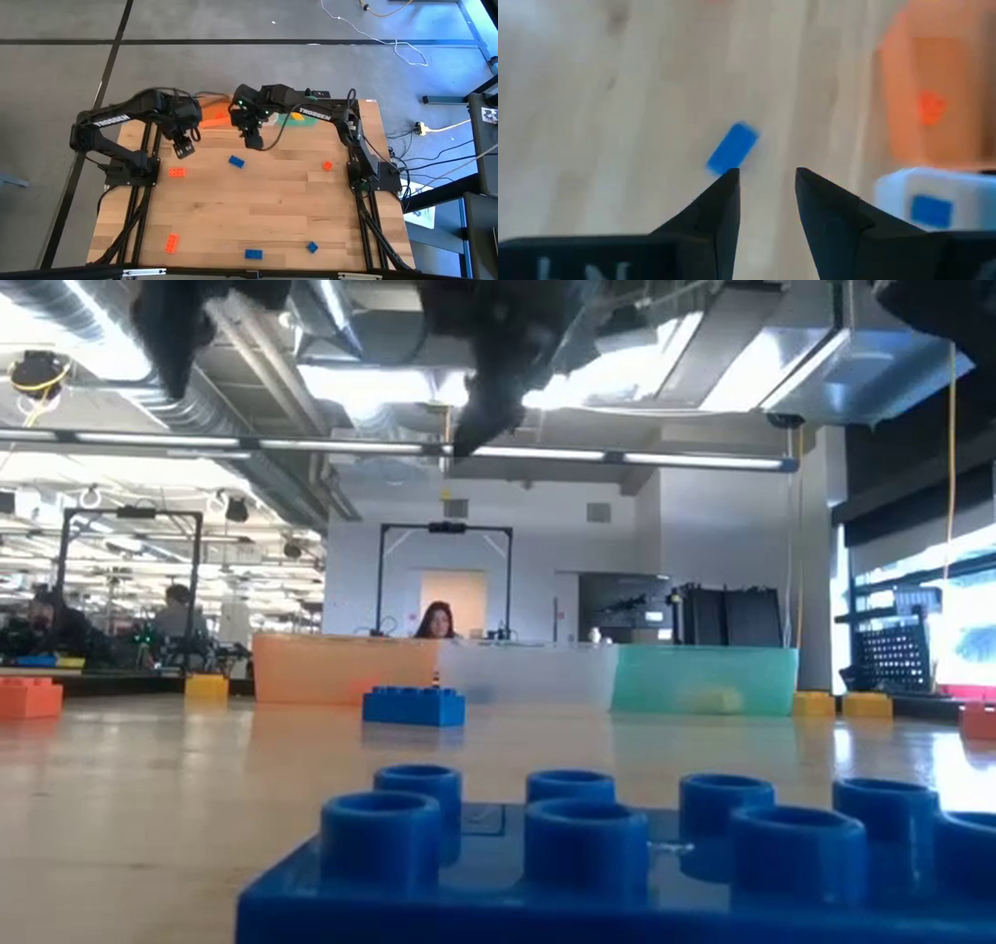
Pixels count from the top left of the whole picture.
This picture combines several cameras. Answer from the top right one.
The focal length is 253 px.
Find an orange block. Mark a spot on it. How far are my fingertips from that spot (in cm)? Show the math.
Where the fingertips would meet: pixel (771, 182), depth: about 10.9 cm
Orange block: pixel (931, 107), depth: about 30.0 cm
Forward = object depth - fingertip depth = 30.0 - 10.9 = 19.1 cm
Right of the fingertips: about 21.1 cm
Down from the fingertips: about -5.7 cm
Total distance = sqrt(forward^2 + right^2 + down^2) = sqrt(19.1^2 + 21.1^2 + (-5.7)^2) = 29.0 cm
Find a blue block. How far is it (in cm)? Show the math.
Pixel: (732, 148)
Opposite edges: (721, 142), (744, 159)
Size in the image = sqrt((744 - 721)^2 + (159 - 142)^2) = 29 px
Real size: about 3.4 cm
Depth = focal length * real size / size in the image = 253 * 3.4 / 29 = 29.7 cm
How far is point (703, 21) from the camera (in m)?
0.344
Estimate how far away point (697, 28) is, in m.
0.342
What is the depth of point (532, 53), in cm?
34.2
